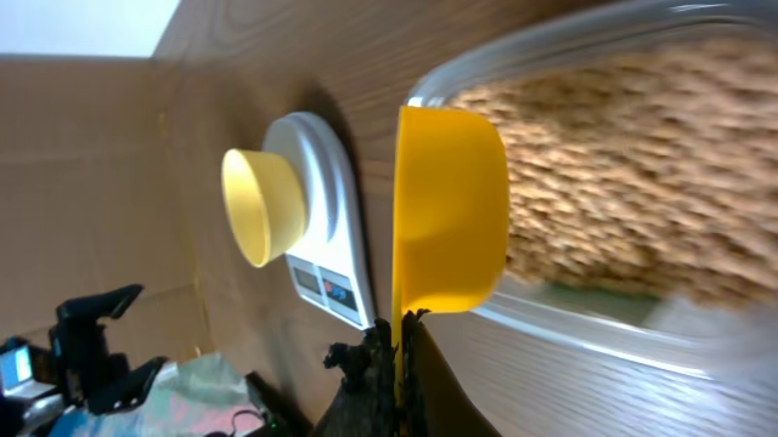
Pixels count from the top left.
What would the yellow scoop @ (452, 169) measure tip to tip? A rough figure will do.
2 inches
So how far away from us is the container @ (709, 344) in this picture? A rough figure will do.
5 inches
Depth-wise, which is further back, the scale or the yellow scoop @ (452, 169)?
the scale
